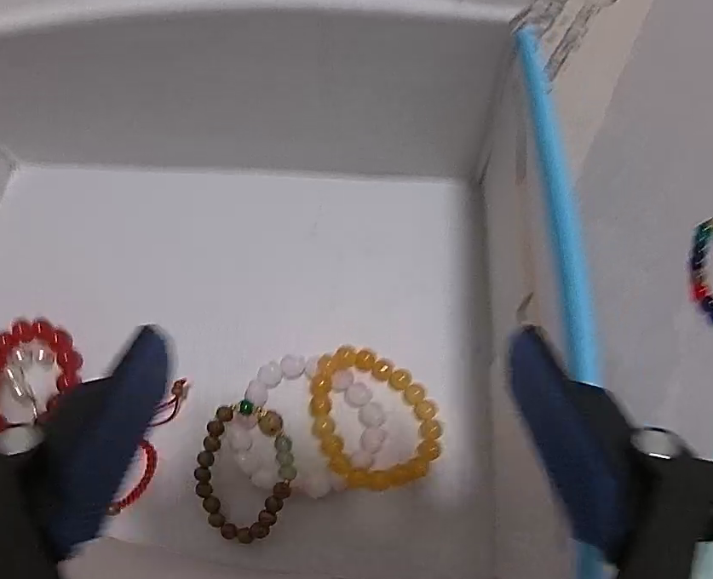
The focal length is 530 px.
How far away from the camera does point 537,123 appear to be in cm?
18.0

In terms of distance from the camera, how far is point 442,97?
246 millimetres

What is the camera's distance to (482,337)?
10.43 inches

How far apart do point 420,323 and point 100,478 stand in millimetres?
205

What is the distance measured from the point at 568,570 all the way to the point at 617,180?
0.843 feet

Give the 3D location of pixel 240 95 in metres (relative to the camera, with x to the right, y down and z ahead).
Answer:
(-0.060, -0.099, 0.254)

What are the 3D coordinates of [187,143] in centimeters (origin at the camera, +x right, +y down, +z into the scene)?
(-10.0, -8.4, 29.1)

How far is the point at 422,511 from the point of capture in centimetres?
23.0

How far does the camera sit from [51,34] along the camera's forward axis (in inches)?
8.46

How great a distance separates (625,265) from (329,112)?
0.626 feet

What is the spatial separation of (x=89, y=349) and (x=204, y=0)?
0.636ft

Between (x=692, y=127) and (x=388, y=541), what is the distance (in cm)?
35.2

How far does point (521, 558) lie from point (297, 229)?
8.12 inches

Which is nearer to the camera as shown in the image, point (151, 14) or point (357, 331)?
point (151, 14)

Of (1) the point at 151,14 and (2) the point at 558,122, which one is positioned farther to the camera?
(2) the point at 558,122

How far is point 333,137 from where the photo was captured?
279mm

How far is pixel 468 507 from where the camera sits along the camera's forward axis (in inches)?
9.05

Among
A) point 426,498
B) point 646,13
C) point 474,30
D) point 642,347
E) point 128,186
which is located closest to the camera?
point 474,30

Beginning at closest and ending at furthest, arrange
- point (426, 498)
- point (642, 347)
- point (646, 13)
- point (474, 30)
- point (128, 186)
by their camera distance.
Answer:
point (474, 30) < point (426, 498) < point (642, 347) < point (128, 186) < point (646, 13)

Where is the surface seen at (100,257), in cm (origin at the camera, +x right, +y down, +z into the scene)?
(-15.3, -1.5, 28.9)

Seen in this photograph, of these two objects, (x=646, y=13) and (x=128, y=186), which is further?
(x=646, y=13)

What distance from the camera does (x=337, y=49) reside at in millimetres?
225

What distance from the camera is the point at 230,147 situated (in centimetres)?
29.2
